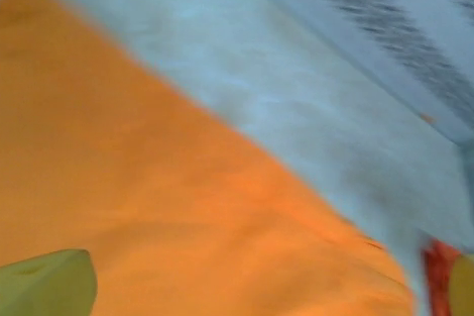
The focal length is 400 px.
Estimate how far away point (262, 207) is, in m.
0.365
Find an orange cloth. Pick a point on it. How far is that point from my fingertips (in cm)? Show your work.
Where the fingertips would meet: at (272, 272), depth ≈ 9.4 cm
Orange cloth: at (227, 266), depth ≈ 32.9 cm
Forward = object depth − fingertip depth = 32.9 − 9.4 = 23.5 cm
Right of the fingertips ≈ -3.5 cm
Down from the fingertips ≈ 8.0 cm
Distance = √(forward² + right² + down²) = √(23.5² + (-3.5)² + 8.0²) = 25.1 cm
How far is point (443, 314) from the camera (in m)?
0.541
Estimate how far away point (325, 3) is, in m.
0.599
